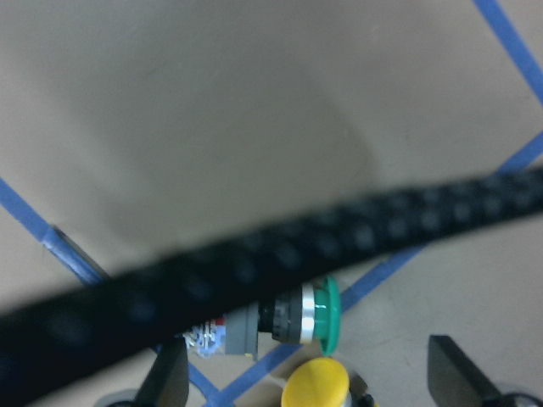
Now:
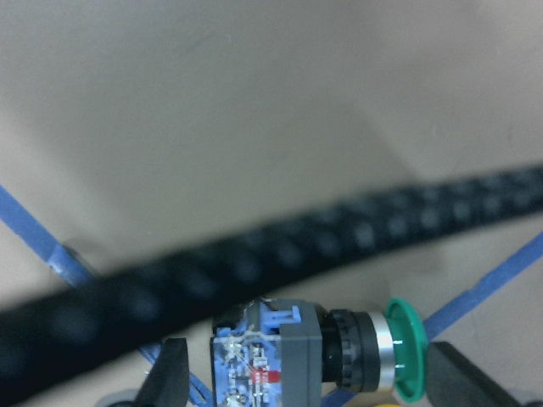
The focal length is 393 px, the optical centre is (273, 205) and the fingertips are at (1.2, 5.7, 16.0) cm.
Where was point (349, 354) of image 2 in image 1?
[279, 310]
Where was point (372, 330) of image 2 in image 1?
[300, 294]
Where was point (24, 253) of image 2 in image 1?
[22, 234]
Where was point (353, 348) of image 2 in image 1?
[283, 305]
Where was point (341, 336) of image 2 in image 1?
[275, 295]
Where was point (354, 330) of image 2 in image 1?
[285, 292]
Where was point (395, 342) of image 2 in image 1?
[317, 306]
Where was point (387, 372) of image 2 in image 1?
[307, 324]
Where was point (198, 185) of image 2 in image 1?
[159, 179]
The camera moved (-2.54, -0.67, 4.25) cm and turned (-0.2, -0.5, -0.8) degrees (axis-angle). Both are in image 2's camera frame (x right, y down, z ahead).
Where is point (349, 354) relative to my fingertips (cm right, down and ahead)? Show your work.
Same point in image 1: (279, 310)
Lens distortion: small
Without the rotation = (279, 310) rotated by (0.2, 0.5, 0.8) degrees = (281, 309)
Parallax in x = 281 − 349 = -68 px
Pixels from centre = 281 − 273 = 8 px
Depth = (focal length × move right − pixels from centre × move ahead) / parallax = (393 × (-2.54) − 8 × 4.25) / (-68) = (-998.22 − 34) / (-68) = -1032.22 / (-68) = 15.2 cm
Right of the camera = (x − centre x) × depth / focal length = (349 − 273) × 15.2 / 393 = 2.9 cm
Down from the camera = (y − centre y) × depth / focal length = (354 − 205) × 15.2 / 393 = 5.8 cm
Offset = (right, down, depth) − fingertips = (2.9, 5.8, 15.2) − (1.2, 5.7, 16.0) = (1.7, 0.1, -0.8) cm
Is that point where the fingertips would close? yes
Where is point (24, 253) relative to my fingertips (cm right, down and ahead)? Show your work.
Same point in image 1: (22, 234)
Lens distortion: small
Without the rotation = (22, 234) rotated by (0.2, 0.5, 0.8) degrees = (26, 229)
Parallax in y = 229 − 253 = -24 px
Pixels from centre = 229 − 205 = 24 px
Depth = (focal length × move down − pixels from centre × move ahead) / parallax = (393 × (-0.67) − 24 × 4.25) / (-24) = (-263.31 − 102) / (-24) = -365.31 / (-24) = 15.2 cm
Right of the camera = (x − centre x) × depth / focal length = (24 − 273) × 15.2 / 393 = -9.6 cm
Down from the camera = (y − centre y) × depth / focal length = (253 − 205) × 15.2 / 393 = 1.9 cm
Offset = (right, down, depth) − fingertips = (-9.6, 1.9, 15.2) − (1.2, 5.7, 16.0) = (-10.8, -3.8, -0.8) cm
Is that point where the fingertips would close? no
